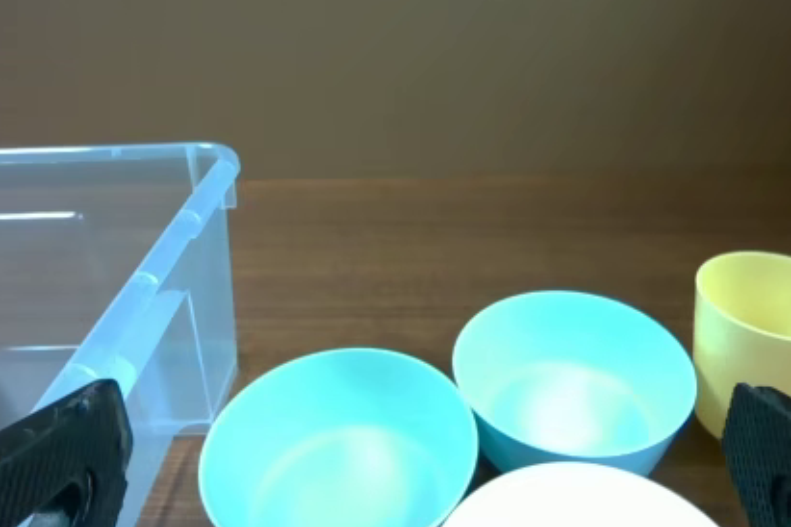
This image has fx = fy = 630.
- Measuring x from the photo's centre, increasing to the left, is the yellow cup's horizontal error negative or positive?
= negative
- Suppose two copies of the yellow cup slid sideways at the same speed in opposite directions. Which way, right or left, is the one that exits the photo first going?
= right
